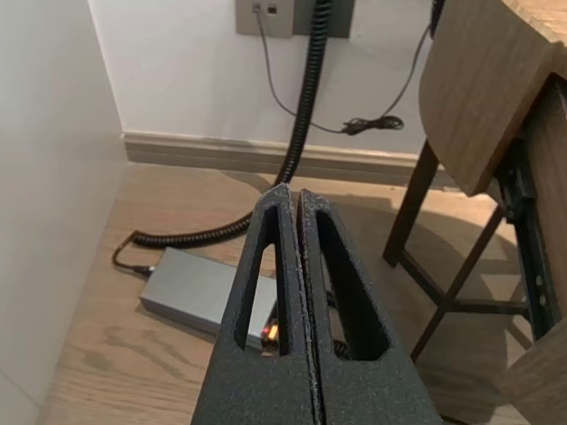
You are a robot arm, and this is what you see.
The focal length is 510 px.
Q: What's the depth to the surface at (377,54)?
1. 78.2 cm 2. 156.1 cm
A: 1
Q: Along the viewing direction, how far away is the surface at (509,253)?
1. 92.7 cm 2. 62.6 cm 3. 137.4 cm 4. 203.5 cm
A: 1
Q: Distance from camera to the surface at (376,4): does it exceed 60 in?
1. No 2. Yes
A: 1
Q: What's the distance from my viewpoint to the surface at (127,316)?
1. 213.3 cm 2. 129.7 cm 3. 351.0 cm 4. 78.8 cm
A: 4
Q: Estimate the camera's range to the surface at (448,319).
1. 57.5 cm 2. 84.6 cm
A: 2
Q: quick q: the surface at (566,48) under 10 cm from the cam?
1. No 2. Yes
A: 1
